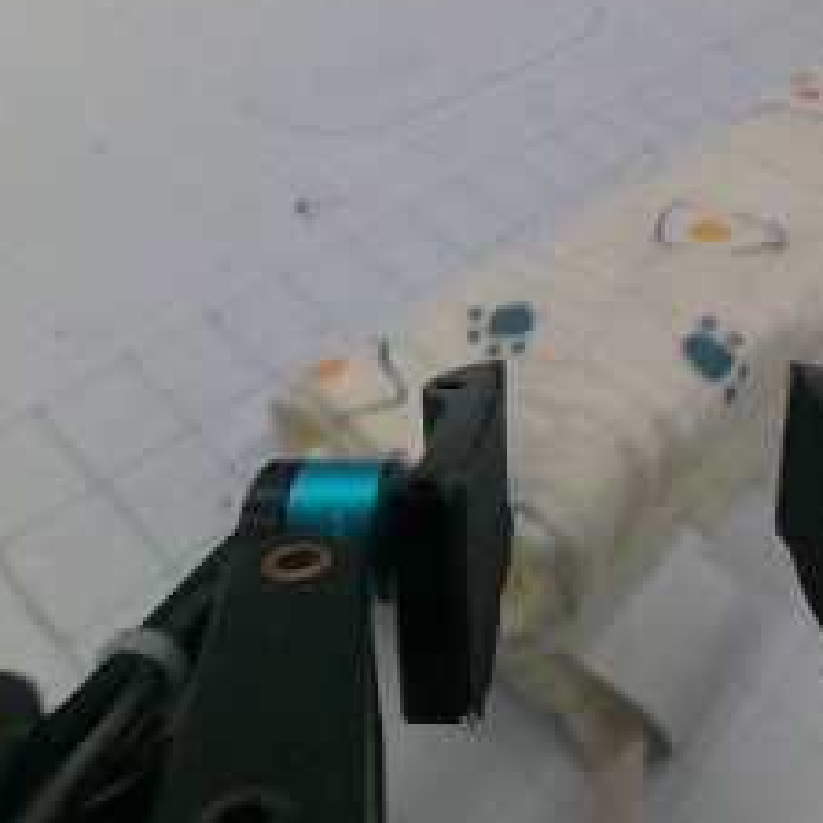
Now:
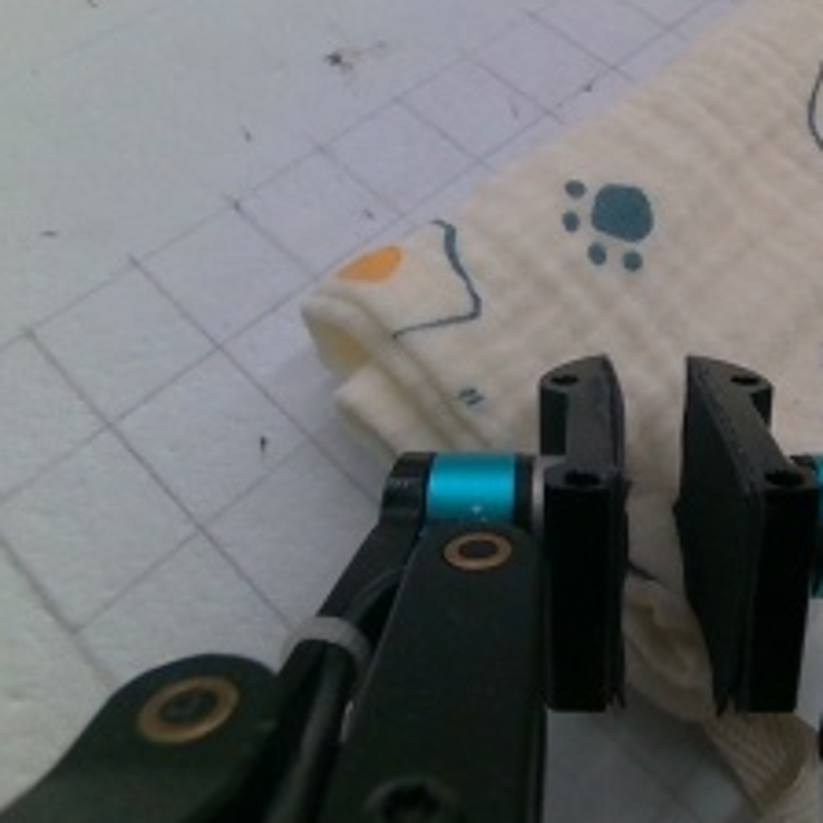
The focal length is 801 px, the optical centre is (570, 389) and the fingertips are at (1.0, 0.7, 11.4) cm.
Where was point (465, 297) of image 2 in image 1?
[394, 389]
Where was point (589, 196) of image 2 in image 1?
[487, 316]
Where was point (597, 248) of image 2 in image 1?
[491, 351]
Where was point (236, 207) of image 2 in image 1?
[215, 320]
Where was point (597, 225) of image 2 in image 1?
[491, 336]
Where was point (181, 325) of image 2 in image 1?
[164, 409]
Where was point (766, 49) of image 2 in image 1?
[630, 216]
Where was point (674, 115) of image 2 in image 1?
[559, 263]
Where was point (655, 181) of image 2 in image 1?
[539, 304]
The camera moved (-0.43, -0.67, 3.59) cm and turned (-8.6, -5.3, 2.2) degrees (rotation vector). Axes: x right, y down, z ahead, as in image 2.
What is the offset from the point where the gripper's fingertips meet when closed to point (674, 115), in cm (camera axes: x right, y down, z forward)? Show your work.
Match in image 1: (559, 263)
Lens distortion: small
Without the rotation = (559, 263) rotated by (8.6, 5.3, -2.2) degrees = (627, 134)
Shift in x = 627 - 674 = -47 px
Pixels from centre = 627 - 570 = 57 px
Depth = (focal length * move right - pixels from centre * move ahead) / shift = (801 * (-0.43) - 57 * 3.59) / (-47) = (-344.43 - 204.63) / (-47) = -549.06 / (-47) = 11.7 cm
Right of the camera = (x - centre x) * depth / focal length = (674 - 570) * 11.7 / 801 = 1.5 cm
Down from the camera = (y - centre y) * depth / focal length = (115 - 389) * 11.7 / 801 = -4.0 cm
From the fingertips = (right, down, depth) - fingertips = (1.5, -4.0, 11.7) - (1.0, 0.7, 11.4) = (0.5, -4.7, 0.3) cm
Between the fingers? no
